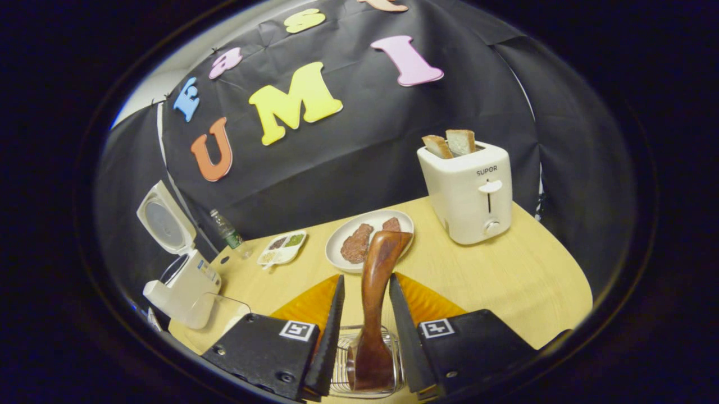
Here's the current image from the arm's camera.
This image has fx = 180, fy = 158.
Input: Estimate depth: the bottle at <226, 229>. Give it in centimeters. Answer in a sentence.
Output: From the viewpoint of this photo, the bottle at <226, 229> is 49.1cm away.
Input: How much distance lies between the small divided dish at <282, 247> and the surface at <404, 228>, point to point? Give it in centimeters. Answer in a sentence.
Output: Taking depth into account, the small divided dish at <282, 247> and the surface at <404, 228> are 37.3cm apart.
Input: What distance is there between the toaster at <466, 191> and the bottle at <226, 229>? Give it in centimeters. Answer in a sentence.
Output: The bottle at <226, 229> lies at a distance from the toaster at <466, 191> of about 68.2cm.
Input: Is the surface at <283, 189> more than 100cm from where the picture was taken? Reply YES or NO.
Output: NO.
